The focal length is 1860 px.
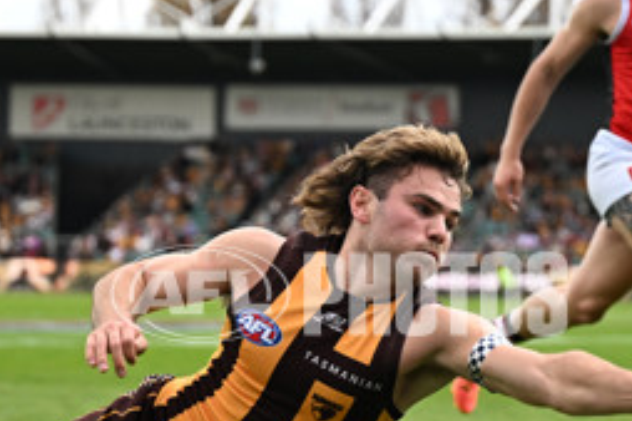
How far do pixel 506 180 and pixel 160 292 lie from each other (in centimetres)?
407

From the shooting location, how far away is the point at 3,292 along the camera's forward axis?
4420cm

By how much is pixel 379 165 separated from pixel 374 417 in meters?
0.62

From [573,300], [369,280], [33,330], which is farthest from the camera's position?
[33,330]

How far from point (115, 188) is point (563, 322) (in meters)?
46.7

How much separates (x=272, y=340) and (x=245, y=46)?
155 feet

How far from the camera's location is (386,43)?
50510 mm

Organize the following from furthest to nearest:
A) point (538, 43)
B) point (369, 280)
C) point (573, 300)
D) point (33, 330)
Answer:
point (538, 43) → point (33, 330) → point (573, 300) → point (369, 280)

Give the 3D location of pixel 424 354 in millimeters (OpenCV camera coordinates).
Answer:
(261, 347, 4478)

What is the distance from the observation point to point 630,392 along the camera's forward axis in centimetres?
407

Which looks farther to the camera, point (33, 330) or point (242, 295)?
point (33, 330)

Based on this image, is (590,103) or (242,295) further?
(590,103)

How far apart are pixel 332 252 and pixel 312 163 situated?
48.7m

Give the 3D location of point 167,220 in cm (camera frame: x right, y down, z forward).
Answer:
(-415, 28, 5232)

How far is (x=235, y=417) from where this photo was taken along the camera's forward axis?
4591mm

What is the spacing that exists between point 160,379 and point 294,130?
49740mm

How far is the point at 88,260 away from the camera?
4824cm

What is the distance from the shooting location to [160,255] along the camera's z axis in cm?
516

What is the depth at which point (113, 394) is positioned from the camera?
14.5 metres

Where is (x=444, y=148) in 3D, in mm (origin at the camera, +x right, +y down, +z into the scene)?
(317, -153, 4613)

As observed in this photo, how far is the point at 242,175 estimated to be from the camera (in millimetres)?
53666

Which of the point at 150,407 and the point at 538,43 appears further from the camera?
the point at 538,43

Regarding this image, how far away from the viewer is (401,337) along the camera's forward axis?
4.49 meters
